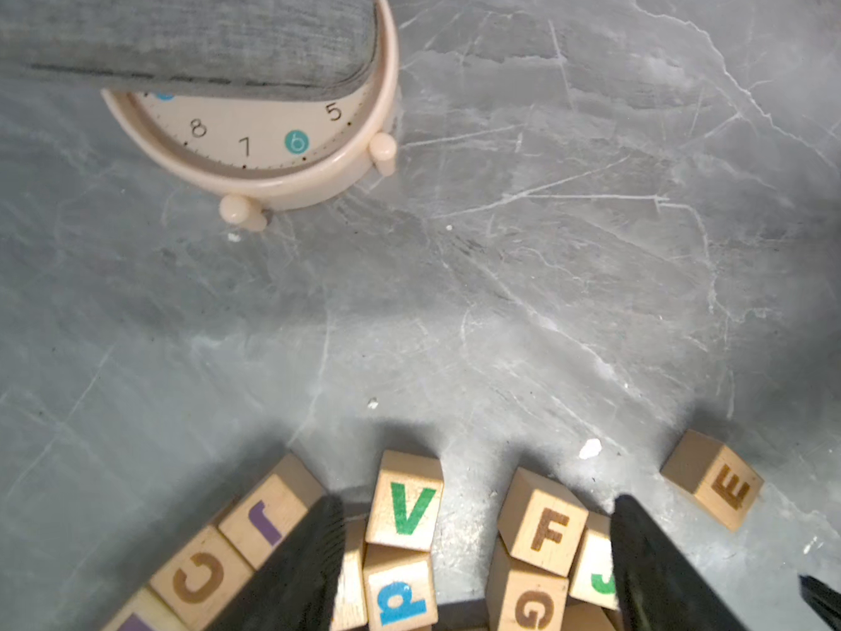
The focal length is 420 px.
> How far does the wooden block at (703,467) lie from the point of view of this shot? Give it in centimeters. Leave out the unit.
21.8
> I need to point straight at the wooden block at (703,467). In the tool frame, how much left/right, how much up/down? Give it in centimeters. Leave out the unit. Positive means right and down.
11.4, 9.3
